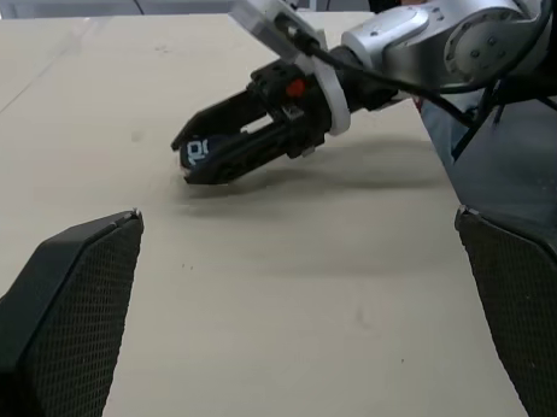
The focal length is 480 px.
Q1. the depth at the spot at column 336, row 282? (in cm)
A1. 26.1 cm, roughly.

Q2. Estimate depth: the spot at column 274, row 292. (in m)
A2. Around 0.256 m.

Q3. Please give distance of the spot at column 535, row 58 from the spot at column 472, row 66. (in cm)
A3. About 4.8 cm apart.

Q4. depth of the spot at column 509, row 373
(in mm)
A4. That's 85 mm.

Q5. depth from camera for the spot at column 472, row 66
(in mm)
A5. The depth is 303 mm.

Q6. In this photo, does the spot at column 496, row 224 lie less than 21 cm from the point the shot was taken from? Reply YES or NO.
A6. YES

